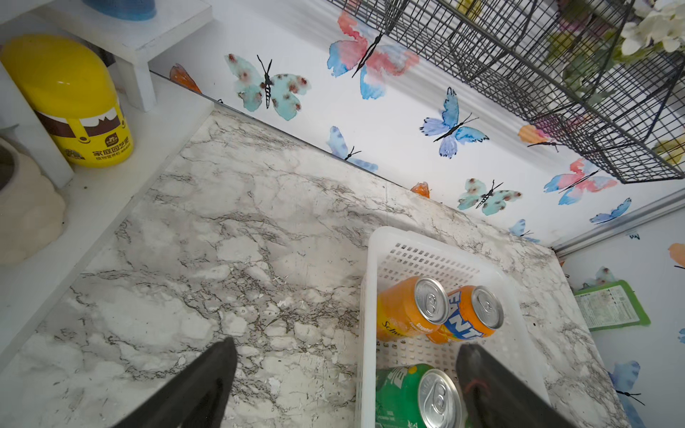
Input: If a wipe transition reveals the image starting from the left edge, is the gripper revealed before or after the yellow jar?
Output: After
Input: Which side of the orange can at pixel (412, 305) needs a block so the yellow jar can't slide sideways into it, left or right, from the camera's view?
Output: Left
Input: With scissors working down from the picture's top, which of the yellow jar or the orange can at pixel (412, 305) do they reach first?
Output: The yellow jar
